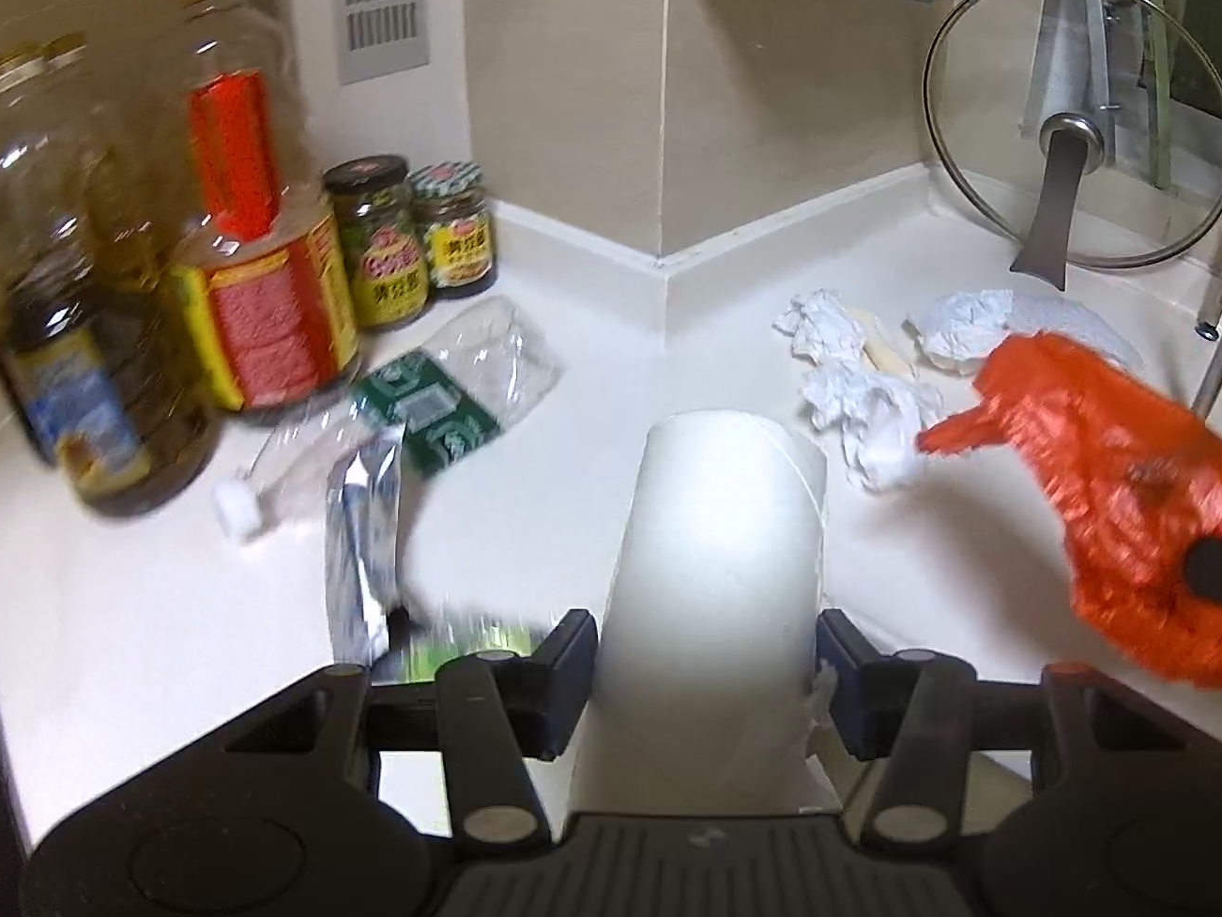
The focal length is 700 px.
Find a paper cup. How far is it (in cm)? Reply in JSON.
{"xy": [716, 555], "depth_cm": 14.8}
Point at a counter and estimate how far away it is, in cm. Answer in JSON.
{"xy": [209, 630], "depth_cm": 27.5}
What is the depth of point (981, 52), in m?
0.641
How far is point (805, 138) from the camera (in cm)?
52.5
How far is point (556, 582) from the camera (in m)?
0.318
